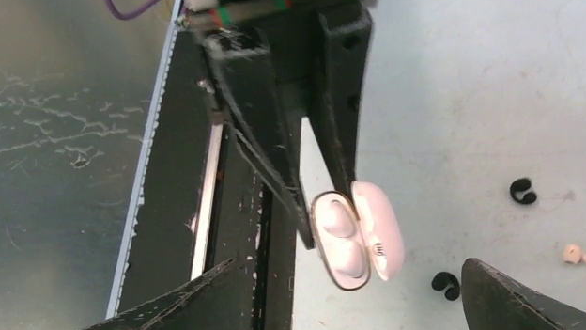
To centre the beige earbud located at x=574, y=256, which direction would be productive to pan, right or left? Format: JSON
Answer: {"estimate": "right"}
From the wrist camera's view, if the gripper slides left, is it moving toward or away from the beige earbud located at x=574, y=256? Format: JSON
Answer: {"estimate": "away from"}
